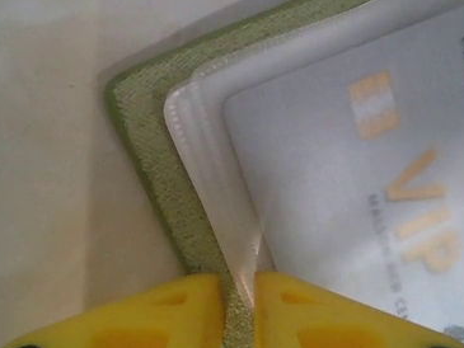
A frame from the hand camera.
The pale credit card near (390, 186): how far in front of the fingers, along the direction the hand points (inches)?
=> 0.4 inches from the fingertips.
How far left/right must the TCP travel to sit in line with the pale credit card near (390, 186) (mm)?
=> Close to 30 millimetres right.
